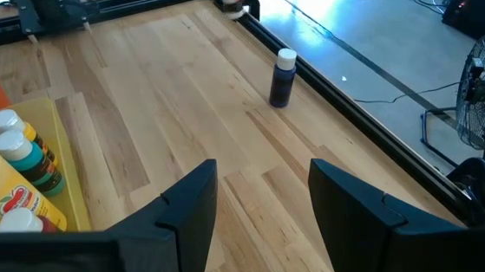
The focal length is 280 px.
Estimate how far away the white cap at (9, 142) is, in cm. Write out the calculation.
Actual size ~ 3.3 cm
Opposite edges: (2, 133), (23, 159)
Size in the image = sqrt((23 - 2)**2 + (159 - 133)**2) = 33 px
Distance from the camera = focal length * actual size / size in the image = 280 * 3.3 / 33 = 28.0 cm
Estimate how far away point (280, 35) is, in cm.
220.2
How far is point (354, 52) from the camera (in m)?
2.085
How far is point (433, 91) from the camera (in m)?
1.823
